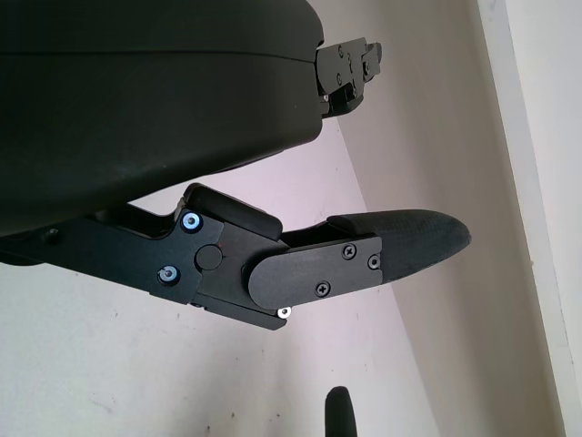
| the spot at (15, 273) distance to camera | 9.3 cm. |
